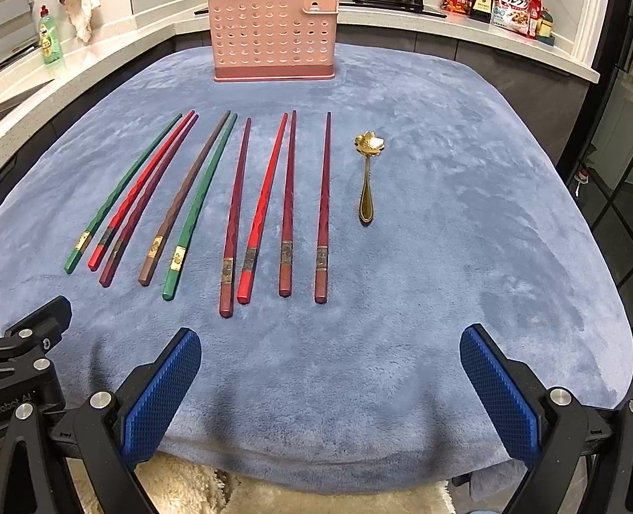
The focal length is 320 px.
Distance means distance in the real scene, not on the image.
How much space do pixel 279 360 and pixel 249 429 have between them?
0.140 feet

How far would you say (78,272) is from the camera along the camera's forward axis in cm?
20.0

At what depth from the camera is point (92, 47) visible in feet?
1.998

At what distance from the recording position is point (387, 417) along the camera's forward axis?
0.486 feet

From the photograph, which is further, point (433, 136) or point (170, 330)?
point (433, 136)

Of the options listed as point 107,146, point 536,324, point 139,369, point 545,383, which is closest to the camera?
point 139,369

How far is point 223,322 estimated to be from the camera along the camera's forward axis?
0.596ft

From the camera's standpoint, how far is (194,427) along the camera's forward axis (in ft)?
0.467

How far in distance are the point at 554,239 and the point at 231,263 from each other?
26.5cm

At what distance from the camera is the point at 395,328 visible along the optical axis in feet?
0.592

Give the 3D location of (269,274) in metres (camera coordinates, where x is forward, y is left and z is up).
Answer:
(0.204, 0.030, -0.011)

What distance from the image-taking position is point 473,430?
14.0 cm

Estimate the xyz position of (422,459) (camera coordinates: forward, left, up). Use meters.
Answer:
(0.135, -0.053, -0.105)

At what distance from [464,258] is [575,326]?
10.4 cm

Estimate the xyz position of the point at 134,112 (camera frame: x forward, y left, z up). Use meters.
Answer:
(0.367, 0.260, 0.200)

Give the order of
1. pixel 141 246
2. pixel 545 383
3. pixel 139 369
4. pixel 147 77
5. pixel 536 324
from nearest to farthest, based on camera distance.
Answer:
pixel 139 369
pixel 545 383
pixel 536 324
pixel 141 246
pixel 147 77

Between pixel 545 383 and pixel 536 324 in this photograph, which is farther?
pixel 536 324

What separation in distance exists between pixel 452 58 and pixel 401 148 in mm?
665

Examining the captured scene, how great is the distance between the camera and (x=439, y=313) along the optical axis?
186 mm

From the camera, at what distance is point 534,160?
30.4 cm

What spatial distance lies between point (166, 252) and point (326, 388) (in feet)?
0.473

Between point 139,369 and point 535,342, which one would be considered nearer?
point 139,369

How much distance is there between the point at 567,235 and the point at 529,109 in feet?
2.723
